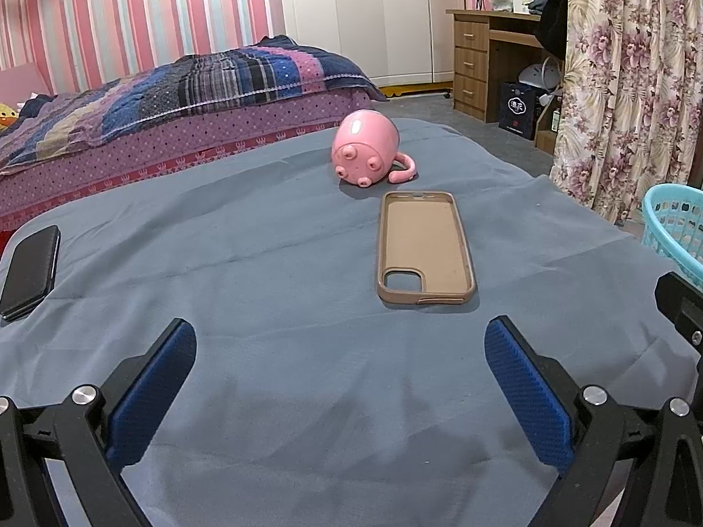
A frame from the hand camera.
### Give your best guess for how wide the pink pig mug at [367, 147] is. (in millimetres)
Somewhere near 81 mm.

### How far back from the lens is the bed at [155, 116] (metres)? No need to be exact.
Maybe 1.08 m.

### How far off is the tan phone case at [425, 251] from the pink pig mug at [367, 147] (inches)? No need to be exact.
Estimated: 6 in.

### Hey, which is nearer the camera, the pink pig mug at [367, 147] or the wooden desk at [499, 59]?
The pink pig mug is the nearer one.

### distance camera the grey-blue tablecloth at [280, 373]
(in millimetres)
Around 211 mm.

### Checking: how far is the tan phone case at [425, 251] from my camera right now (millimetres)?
296 mm or so.

